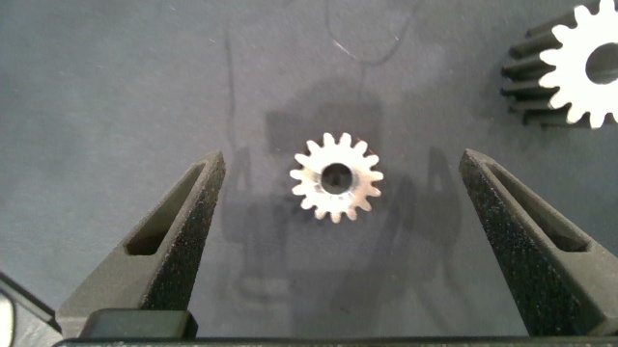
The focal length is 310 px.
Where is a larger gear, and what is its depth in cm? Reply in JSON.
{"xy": [547, 73], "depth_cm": 12.7}
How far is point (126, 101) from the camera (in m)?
0.17
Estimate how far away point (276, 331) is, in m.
0.18
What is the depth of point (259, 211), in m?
0.17
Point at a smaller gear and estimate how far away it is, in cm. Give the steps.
Location: (335, 176)
Endpoints: (329, 134), (342, 212)
Apparent span = √((342 − 329)² + (212 − 134)²) = 79 px
Physical span ≈ 3.7 cm
Depth = focal length × physical span / apparent span = 310 × 3.7 / 79 = 14.5 cm
